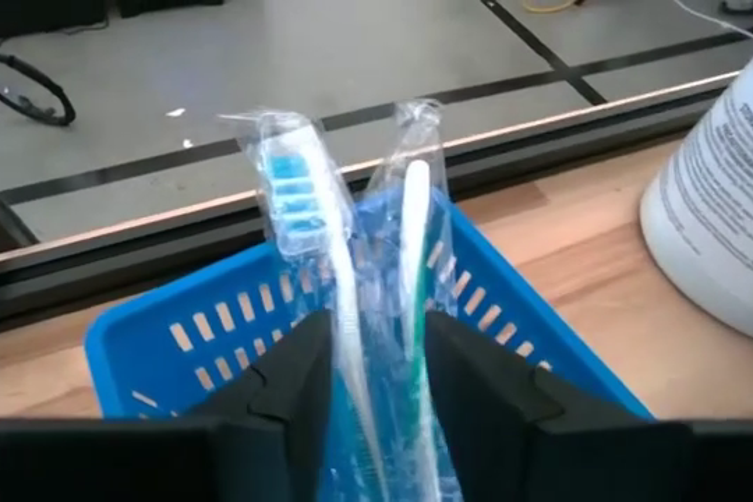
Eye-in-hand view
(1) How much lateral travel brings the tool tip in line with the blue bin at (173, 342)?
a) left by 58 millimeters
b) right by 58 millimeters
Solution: a
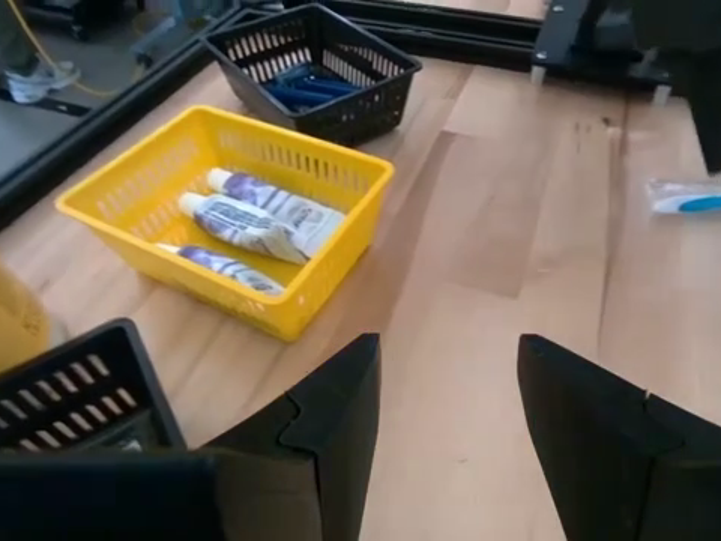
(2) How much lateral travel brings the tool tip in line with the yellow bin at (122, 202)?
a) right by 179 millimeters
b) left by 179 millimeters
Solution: b
